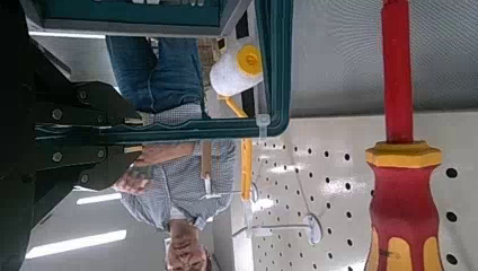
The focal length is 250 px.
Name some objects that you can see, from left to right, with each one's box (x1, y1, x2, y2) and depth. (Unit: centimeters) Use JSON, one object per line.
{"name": "white bottle", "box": [210, 38, 263, 96], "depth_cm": 21.1}
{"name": "yellow tool", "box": [218, 95, 253, 202], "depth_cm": 26.0}
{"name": "white pegboard hook", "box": [232, 213, 322, 245], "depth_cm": 29.9}
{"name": "white metal pegboard", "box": [253, 112, 478, 271], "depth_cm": 28.1}
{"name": "red and yellow screwdriver", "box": [365, 0, 443, 271], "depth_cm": 9.1}

